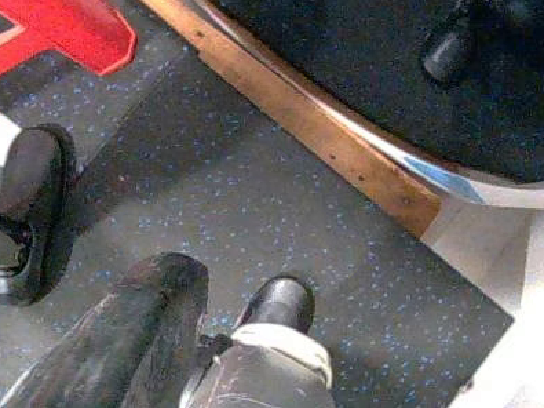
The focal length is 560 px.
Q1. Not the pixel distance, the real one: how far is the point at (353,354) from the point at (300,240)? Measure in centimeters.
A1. They're about 13.6 cm apart.

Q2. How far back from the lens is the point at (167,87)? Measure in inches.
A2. It's about 24.3 in away.

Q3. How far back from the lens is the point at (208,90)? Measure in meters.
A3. I'd say 0.617 m.

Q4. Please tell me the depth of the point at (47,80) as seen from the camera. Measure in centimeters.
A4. Somewhere near 62.3 cm.

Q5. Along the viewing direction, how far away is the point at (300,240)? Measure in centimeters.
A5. It's 61.2 cm away.

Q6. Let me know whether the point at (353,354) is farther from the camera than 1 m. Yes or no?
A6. No

